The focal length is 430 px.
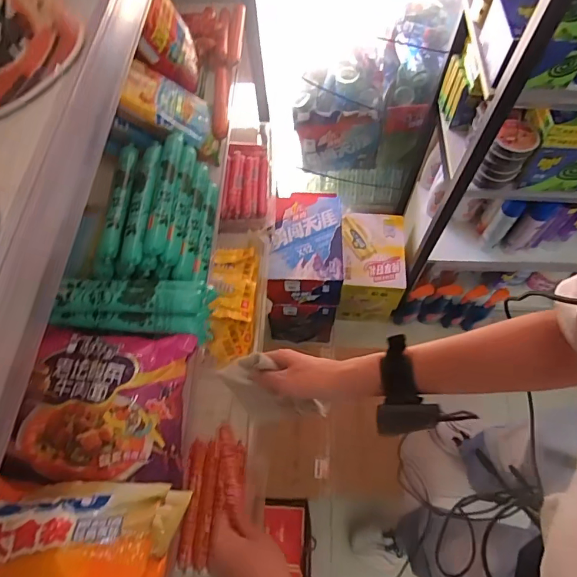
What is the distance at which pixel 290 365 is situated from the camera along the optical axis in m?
0.54

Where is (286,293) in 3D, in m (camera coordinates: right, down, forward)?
(-0.004, 0.010, 1.206)

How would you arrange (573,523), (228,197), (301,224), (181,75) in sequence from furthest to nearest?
1. (301,224)
2. (228,197)
3. (181,75)
4. (573,523)

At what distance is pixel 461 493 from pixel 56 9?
4.660 ft

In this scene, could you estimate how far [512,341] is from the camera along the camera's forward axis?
45.1cm

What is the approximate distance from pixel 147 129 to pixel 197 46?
0.20m

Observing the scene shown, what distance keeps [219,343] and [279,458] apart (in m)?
0.53

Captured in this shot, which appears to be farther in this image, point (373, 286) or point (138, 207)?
point (373, 286)

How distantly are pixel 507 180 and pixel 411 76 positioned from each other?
0.49 meters

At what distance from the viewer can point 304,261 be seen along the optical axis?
1138 mm

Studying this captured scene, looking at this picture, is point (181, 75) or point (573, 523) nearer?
point (573, 523)

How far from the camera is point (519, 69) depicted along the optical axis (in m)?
0.65

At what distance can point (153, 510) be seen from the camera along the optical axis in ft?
1.14

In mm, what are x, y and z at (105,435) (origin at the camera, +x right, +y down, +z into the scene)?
(-158, 125, 394)

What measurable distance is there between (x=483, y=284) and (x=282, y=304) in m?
0.70

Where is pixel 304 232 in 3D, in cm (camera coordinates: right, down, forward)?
(4.4, -15.8, 119.0)

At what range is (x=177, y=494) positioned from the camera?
0.40 m

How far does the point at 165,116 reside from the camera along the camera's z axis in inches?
21.56

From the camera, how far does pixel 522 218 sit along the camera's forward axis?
1067mm

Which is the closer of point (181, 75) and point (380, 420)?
point (380, 420)

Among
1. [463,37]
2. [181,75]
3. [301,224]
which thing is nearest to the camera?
[181,75]

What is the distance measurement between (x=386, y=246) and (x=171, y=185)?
37.04 inches

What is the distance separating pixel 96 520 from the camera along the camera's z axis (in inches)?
13.08
